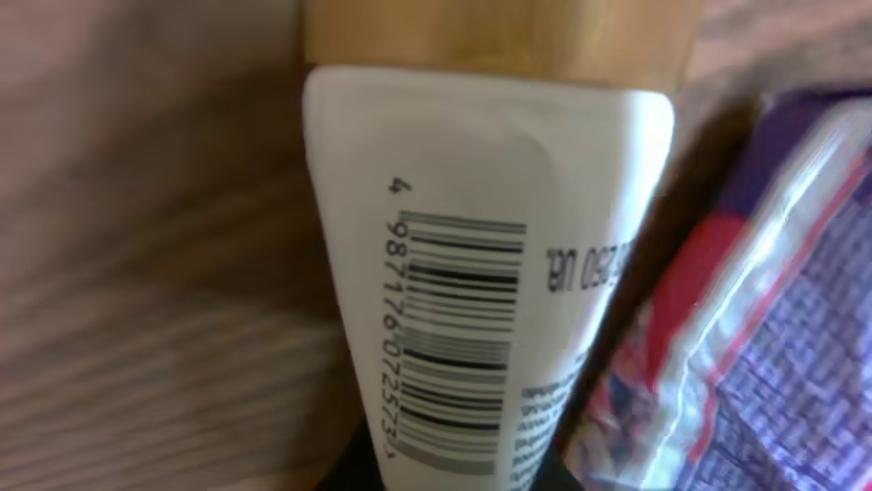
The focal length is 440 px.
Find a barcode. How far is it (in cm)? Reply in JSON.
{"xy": [465, 251], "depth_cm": 5.6}
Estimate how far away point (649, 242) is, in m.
0.105
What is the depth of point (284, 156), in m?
0.091
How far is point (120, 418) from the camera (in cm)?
11.1
